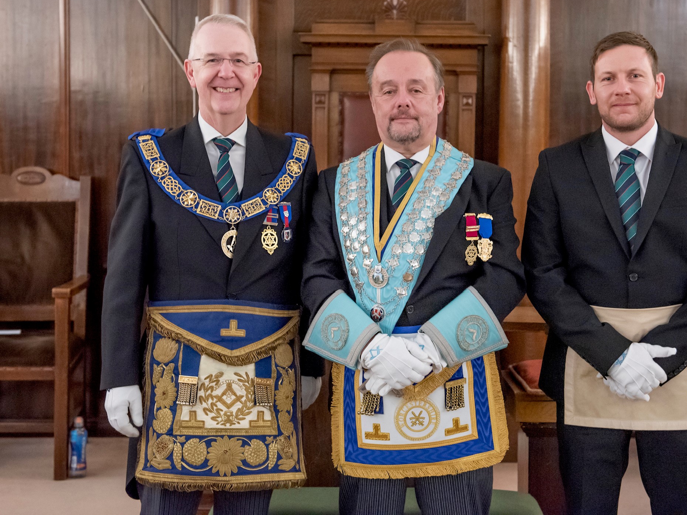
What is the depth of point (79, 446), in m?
3.357
